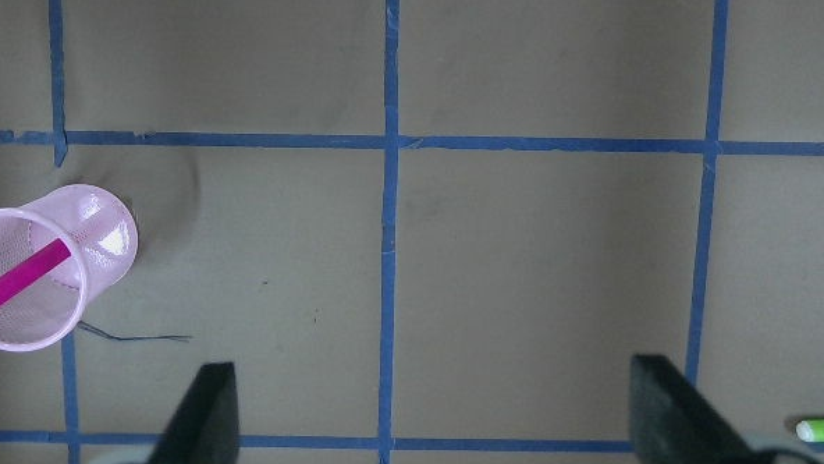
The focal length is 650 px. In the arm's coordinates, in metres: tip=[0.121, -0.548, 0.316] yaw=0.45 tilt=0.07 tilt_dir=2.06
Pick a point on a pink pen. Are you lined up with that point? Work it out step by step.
Pink pen: at (27, 272)
Going straight down, the gripper lands at: (400, 197)
Offset right in the picture: about -0.241 m
Offset up in the picture: about -0.031 m
Picture right, in the arm's axes = (cos(yaw), sin(yaw)) = (cos(0.45), sin(0.45)) = (0.900, 0.435)
Picture up, in the arm's axes = (-sin(yaw), cos(yaw)) = (-0.435, 0.900)
Move = offset right * picture right + offset up * picture up = -0.241 * (0.900, 0.435) + (-0.031) * (-0.435, 0.900) = (-0.203, -0.133) m
Target = tip + move = (0.121, -0.548) + (-0.203, -0.133) = (-0.082, -0.681) m
Length of the move = sqrt((-0.203)^2 + (-0.133)^2) = 0.243 m
Lined up (within 0.02 m)? 0.243 >= 0.02, so no
